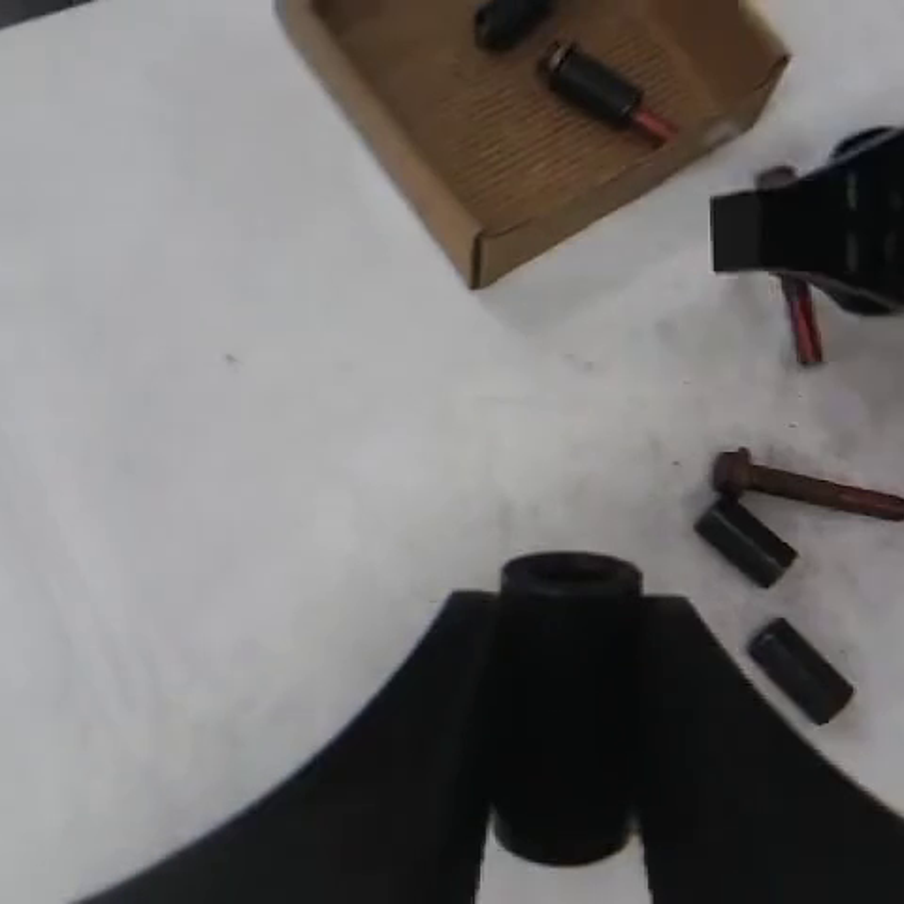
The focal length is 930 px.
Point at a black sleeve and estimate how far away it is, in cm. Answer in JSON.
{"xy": [560, 726], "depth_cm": 10.6}
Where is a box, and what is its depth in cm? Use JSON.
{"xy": [407, 170], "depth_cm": 34.6}
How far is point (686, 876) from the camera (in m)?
0.08
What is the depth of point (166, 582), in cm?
30.8
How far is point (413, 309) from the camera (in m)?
0.35
